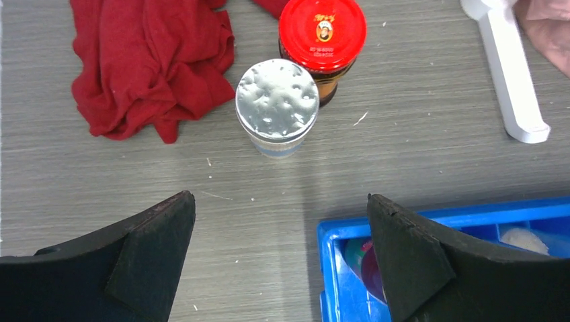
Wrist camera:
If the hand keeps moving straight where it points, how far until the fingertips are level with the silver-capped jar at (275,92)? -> The approach depth from the fingertips to the silver-capped jar at (275,92) is about 8.0 cm.
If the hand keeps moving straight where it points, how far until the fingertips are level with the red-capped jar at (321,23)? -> The approach depth from the fingertips to the red-capped jar at (321,23) is about 13.3 cm.
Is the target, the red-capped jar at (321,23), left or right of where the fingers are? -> To reach the red-capped jar at (321,23), the hand has to go right.
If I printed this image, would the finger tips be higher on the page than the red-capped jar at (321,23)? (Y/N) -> N.
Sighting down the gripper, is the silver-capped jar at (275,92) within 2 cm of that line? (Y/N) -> Y
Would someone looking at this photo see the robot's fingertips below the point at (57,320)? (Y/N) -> N.
